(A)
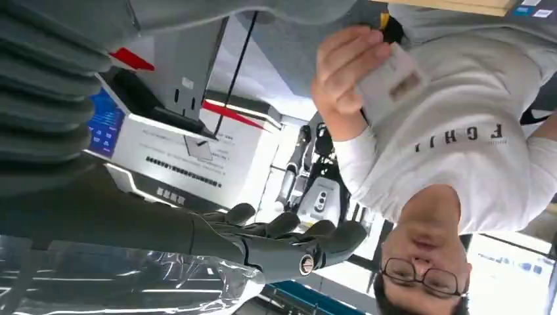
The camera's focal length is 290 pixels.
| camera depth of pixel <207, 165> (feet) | 18.3 |
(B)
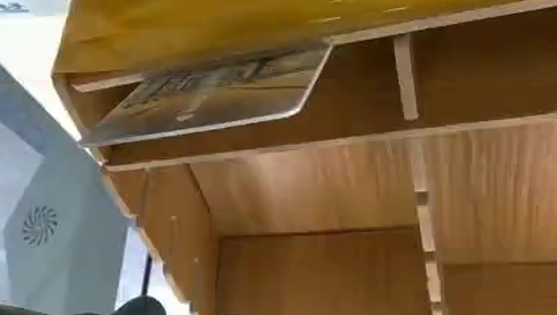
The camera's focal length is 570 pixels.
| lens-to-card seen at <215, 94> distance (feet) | 0.5 |
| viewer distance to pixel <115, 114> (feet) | 0.5 |
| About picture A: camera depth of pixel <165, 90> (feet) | 3.3 |
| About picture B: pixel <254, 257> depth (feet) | 0.9 |
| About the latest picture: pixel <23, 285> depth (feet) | 3.7 |
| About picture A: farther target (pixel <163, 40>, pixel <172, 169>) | pixel <172, 169> |
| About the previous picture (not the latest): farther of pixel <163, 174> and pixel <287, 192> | pixel <163, 174> |
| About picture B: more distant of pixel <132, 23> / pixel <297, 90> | pixel <132, 23> |
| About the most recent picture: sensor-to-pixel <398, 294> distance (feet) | 0.8 |
